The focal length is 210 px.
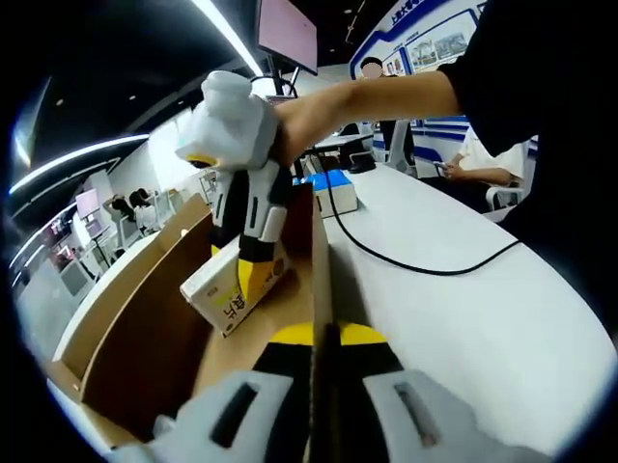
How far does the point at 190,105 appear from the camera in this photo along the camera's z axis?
2.900 metres

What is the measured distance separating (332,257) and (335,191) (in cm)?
14.2

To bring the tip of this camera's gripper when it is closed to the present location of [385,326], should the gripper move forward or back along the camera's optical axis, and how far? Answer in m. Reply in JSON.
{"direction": "forward", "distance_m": 0.035}

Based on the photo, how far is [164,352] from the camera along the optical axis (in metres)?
0.121

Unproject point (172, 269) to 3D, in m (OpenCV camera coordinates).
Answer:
(-0.152, 0.031, 0.167)

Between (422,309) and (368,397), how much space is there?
0.138 meters

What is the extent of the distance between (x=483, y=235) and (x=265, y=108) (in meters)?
0.303

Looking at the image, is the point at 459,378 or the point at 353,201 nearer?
the point at 459,378

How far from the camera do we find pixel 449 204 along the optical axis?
324mm

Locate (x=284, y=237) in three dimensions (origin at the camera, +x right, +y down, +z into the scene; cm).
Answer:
(-5.0, -0.2, 27.3)

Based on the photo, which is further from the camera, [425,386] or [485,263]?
[485,263]

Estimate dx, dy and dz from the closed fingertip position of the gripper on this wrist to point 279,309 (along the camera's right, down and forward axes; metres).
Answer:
(-0.040, 0.021, 0.073)

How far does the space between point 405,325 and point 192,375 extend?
8.02 inches

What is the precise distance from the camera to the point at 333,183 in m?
0.372

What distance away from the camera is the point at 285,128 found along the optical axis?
6.59 inches

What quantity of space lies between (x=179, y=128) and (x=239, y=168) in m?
4.684

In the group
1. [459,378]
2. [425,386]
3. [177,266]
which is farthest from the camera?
[177,266]

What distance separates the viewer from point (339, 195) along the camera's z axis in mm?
361

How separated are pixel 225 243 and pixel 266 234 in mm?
65

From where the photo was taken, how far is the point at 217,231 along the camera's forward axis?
7.70 inches

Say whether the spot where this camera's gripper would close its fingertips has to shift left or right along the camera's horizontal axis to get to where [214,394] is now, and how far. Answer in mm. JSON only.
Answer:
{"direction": "left", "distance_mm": 33}

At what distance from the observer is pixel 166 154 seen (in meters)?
3.191

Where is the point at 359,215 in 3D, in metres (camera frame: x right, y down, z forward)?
(0.068, -0.041, 0.357)

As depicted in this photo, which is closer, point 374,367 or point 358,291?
point 374,367

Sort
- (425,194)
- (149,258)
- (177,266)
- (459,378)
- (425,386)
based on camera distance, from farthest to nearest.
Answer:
1. (425,194)
2. (149,258)
3. (177,266)
4. (459,378)
5. (425,386)

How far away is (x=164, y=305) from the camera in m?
0.144

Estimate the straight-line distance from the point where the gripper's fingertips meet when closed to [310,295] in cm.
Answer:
8.3
